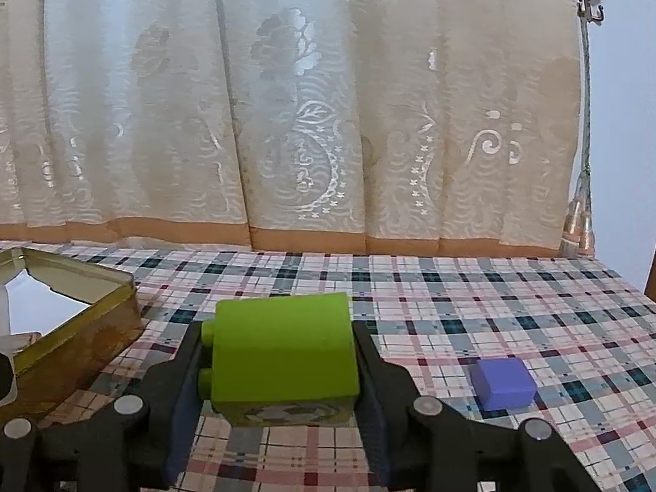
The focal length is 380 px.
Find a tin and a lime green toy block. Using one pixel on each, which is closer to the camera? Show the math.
Tin: pixel (108, 334), depth ~ 27.4 cm
Lime green toy block: pixel (283, 349), depth ~ 9.7 cm
Compare the depths: 9.7 < 27.4
Answer: lime green toy block
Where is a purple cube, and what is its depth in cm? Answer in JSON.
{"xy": [502, 384], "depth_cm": 21.3}
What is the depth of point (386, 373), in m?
0.087
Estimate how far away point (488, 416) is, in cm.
20.8
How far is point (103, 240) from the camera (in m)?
0.525
